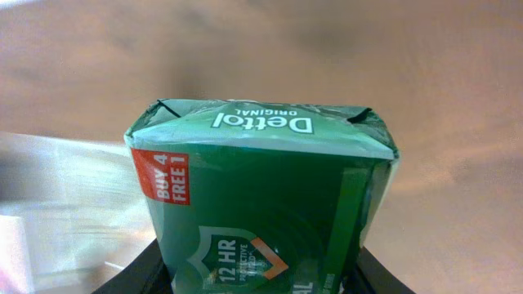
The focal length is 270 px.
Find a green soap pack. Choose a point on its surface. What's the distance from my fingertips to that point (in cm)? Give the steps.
Where the fingertips would meet: at (258, 243), depth ~ 9.5 cm
Green soap pack: at (261, 188), depth ~ 5.2 cm
Ahead = object depth - fingertip depth = 5.2 - 9.5 = -4.3 cm
Right of the fingertips ~ 0.1 cm
Down from the fingertips ~ -2.7 cm
Distance = sqrt(ahead**2 + right**2 + down**2) = sqrt((-4.3)**2 + 0.1**2 + (-2.7)**2) = 5.1 cm
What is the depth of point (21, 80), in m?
0.340
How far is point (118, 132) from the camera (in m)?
0.339
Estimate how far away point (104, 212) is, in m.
0.344
